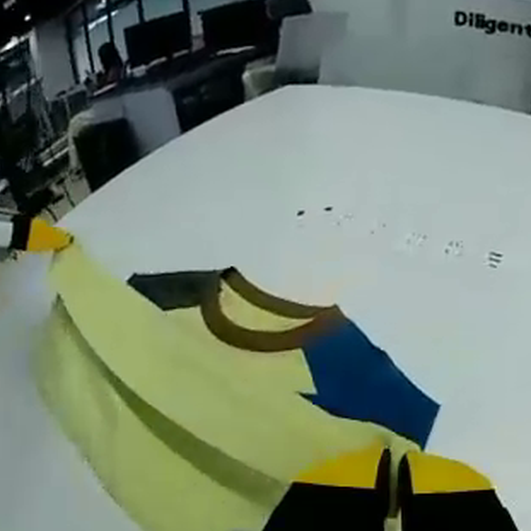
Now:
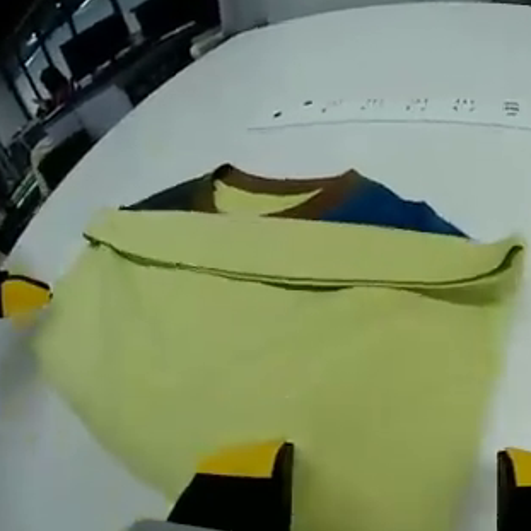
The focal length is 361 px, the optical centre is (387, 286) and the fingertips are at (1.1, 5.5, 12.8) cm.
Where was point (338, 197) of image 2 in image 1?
[318, 332]
